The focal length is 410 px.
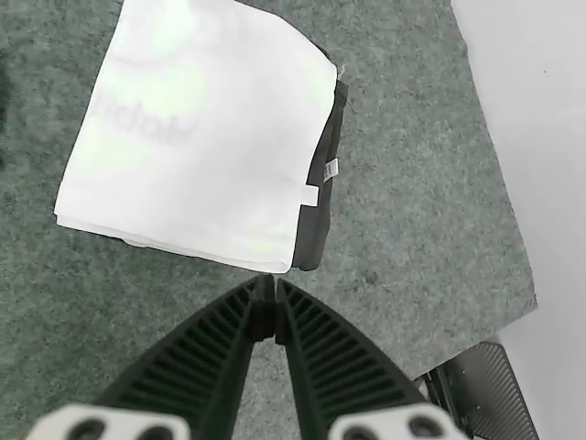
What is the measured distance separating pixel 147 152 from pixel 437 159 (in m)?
0.284

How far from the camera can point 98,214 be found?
241 mm

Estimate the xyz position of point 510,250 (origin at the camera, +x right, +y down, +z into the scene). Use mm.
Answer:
(224, 33, 447)

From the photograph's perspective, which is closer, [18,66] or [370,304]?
[18,66]

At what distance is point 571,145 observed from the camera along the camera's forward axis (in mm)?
388

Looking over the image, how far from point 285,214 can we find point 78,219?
0.122 meters

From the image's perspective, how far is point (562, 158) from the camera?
399 millimetres

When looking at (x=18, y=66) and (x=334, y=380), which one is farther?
(x=18, y=66)

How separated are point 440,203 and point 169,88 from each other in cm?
28.0

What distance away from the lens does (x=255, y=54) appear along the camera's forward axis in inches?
10.79

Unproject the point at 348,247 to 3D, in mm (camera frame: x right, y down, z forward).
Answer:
(41, 24, 368)

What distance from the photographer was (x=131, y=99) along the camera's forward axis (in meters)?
0.248

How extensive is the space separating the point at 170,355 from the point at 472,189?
402mm

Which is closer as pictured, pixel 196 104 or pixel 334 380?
pixel 334 380

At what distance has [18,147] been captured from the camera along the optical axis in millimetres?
274

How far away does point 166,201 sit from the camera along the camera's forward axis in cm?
25.3

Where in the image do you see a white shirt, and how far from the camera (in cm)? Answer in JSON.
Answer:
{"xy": [201, 129], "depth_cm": 26.3}

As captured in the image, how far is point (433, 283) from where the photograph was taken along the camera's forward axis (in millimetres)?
402

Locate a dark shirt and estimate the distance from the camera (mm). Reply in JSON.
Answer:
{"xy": [320, 183], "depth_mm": 289}
